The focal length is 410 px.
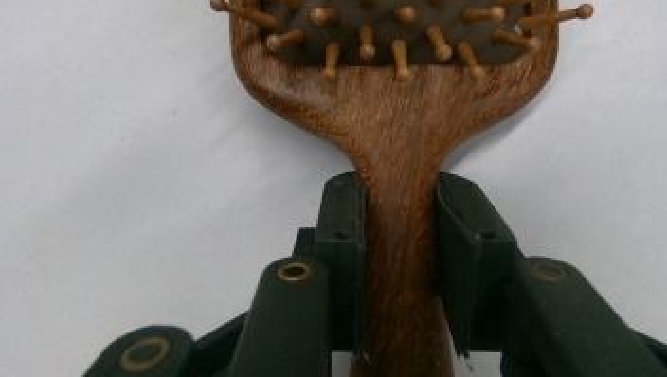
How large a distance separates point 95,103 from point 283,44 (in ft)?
0.241

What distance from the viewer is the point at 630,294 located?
0.102m

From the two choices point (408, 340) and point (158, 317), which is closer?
point (408, 340)

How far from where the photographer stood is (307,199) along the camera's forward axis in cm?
11.4

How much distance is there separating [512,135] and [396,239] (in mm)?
52

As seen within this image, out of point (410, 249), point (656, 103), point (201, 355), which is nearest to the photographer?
point (201, 355)

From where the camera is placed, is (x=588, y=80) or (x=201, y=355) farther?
(x=588, y=80)

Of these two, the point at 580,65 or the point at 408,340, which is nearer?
the point at 408,340

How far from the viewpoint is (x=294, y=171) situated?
4.57 inches

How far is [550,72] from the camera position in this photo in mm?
86

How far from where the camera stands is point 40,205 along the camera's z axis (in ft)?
0.403

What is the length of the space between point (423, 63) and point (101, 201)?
0.097 metres

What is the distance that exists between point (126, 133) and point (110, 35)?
3.2 cm

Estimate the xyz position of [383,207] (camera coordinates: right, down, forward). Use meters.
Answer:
(0.011, 0.004, 0.085)

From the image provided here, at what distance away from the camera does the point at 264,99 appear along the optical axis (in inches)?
3.46

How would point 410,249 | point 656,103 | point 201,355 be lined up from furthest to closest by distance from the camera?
point 656,103, point 410,249, point 201,355

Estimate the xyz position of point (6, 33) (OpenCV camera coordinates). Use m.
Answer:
(-0.101, -0.048, 0.132)

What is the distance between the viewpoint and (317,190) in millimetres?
115

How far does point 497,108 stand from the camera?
86 millimetres

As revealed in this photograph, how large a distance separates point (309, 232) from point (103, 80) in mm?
87

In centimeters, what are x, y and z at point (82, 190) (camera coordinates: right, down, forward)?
(-7.2, 0.1, 12.2)

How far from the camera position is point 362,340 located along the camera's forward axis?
8.0 cm
